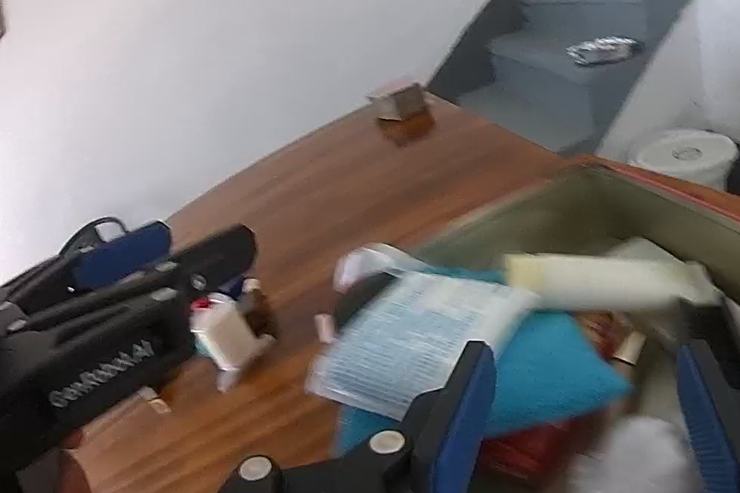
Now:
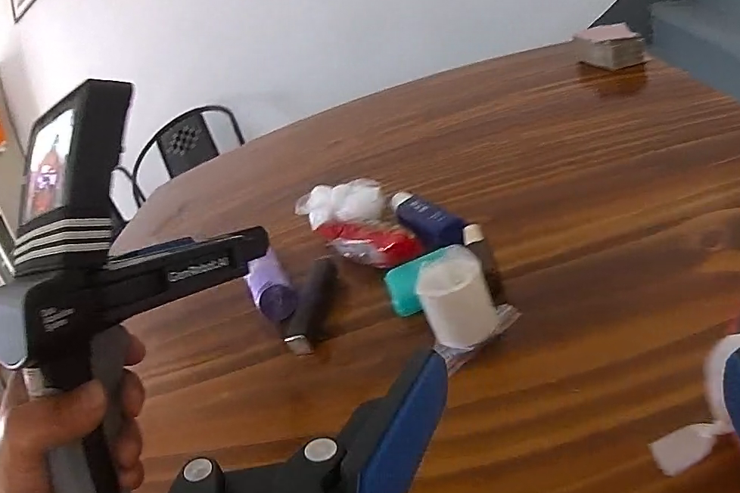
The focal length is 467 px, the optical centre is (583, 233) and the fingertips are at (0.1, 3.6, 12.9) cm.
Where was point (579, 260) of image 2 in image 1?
[323, 290]
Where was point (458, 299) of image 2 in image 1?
[220, 332]
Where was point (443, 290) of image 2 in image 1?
[207, 327]
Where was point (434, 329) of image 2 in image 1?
[214, 359]
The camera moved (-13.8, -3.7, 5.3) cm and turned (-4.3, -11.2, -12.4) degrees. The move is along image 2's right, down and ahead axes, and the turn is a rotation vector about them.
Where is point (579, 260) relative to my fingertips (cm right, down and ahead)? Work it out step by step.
Match in image 1: (323, 290)
Lens distortion: too large to triangulate
Depth by eye ≈ 30.5 cm
Right of the camera = (x - centre x) * depth / focal length = (579 - 583) * 30.5 / 467 = -0.3 cm
Down from the camera = (y - centre y) * depth / focal length = (260 - 233) * 30.5 / 467 = 1.8 cm
From the fingertips = (right, down, depth) - fingertips = (-0.3, 1.8, 30.5) - (0.1, 3.6, 12.9) = (-0.4, -1.8, 17.6) cm
Between the fingers? no
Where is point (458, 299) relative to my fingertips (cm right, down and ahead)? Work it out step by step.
Match in image 1: (220, 332)
Lens distortion: too large to triangulate
Depth by eye ≈ 23.3 cm
Right of the camera ≈ -6.4 cm
Down from the camera ≈ 3.4 cm
From the fingertips = (right, down, depth) - fingertips = (-6.4, 3.4, 23.3) - (0.1, 3.6, 12.9) = (-6.5, -0.2, 10.4) cm
Between the fingers? no
